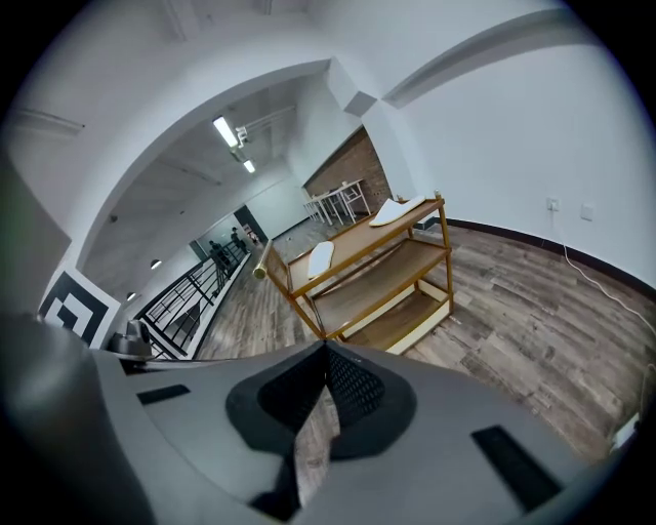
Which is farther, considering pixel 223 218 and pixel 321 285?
pixel 223 218

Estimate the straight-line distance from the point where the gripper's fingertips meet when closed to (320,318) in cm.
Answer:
53.9

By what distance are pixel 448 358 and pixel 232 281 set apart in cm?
469.2

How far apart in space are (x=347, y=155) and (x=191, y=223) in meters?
5.39

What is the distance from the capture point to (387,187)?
6.678 feet

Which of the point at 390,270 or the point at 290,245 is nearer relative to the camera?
the point at 390,270

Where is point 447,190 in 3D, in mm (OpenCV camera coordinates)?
(1203, -764, 1221)

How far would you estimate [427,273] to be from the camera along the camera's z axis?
1.10 m

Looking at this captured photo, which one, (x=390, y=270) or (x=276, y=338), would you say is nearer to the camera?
(x=390, y=270)

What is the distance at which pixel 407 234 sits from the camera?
5.634 ft

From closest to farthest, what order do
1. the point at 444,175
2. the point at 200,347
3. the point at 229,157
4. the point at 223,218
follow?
the point at 444,175
the point at 200,347
the point at 229,157
the point at 223,218

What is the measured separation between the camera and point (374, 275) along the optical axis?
0.70 m

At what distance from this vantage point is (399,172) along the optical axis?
4.812ft

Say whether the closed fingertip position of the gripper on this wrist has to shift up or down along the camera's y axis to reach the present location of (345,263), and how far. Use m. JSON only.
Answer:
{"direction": "up", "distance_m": 0.064}

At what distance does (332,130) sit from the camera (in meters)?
2.07

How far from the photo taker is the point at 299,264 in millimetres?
646

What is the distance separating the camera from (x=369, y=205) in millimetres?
2755

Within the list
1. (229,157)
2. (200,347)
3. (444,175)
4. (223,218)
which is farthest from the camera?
(223,218)

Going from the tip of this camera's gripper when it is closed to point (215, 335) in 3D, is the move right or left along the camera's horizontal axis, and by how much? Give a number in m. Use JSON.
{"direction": "left", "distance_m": 1.645}

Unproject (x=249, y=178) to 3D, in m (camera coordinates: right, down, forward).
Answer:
(-2.665, -3.064, 4.659)

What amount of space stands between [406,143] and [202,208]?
5944 mm

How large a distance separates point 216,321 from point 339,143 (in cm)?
371.8

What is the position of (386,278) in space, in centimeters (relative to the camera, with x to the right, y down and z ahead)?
(25.7, 4.8, 63.4)

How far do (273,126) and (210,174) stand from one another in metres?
2.67

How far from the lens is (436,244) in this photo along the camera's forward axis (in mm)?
624

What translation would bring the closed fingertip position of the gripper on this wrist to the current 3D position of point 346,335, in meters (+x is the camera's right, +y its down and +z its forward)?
(0.137, 0.382, 0.825)

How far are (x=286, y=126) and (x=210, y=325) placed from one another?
4.96 meters
